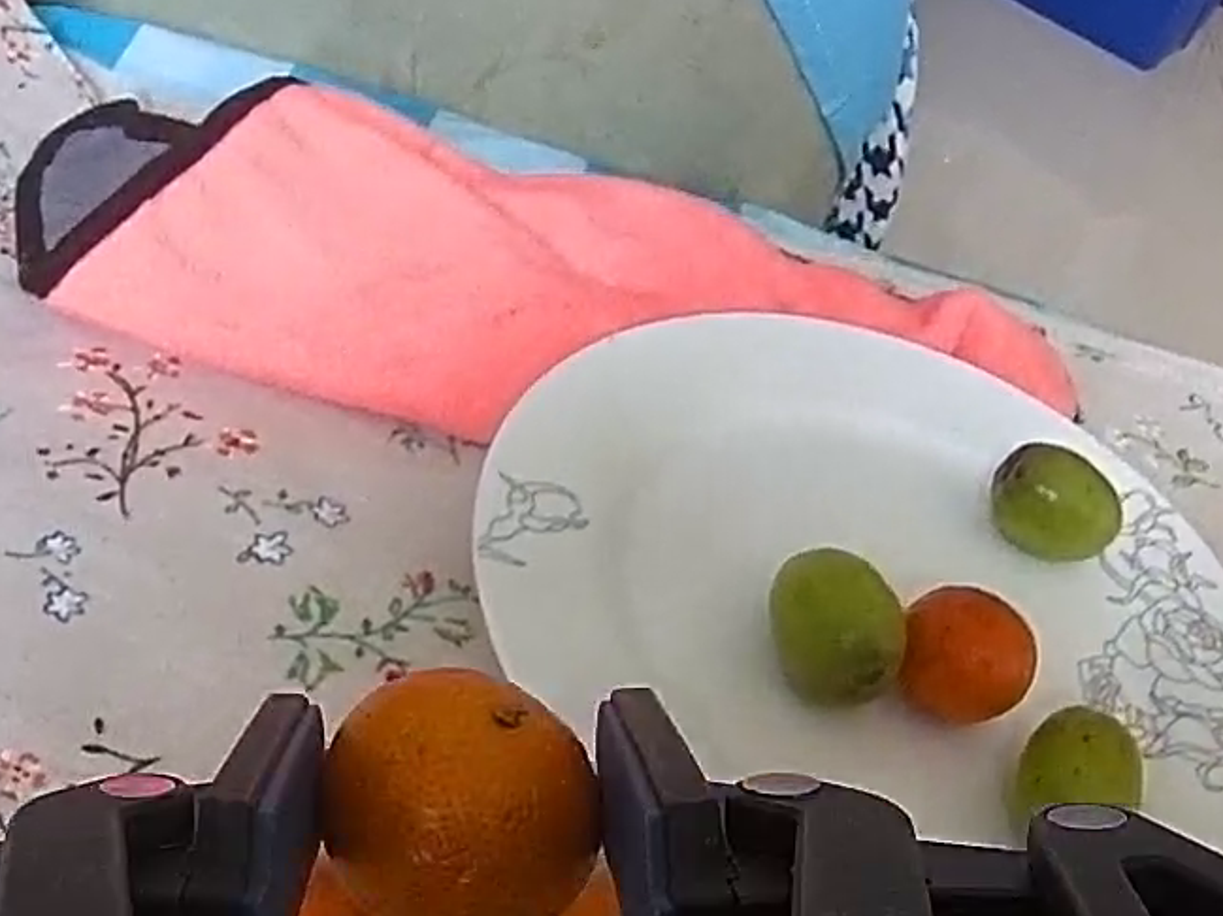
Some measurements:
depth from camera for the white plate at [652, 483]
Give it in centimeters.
About 33.2cm

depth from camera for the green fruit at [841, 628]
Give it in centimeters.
About 27.9cm

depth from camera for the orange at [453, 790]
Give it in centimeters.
About 13.3cm

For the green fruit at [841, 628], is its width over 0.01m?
Yes

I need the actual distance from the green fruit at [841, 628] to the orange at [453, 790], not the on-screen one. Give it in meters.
About 0.166m

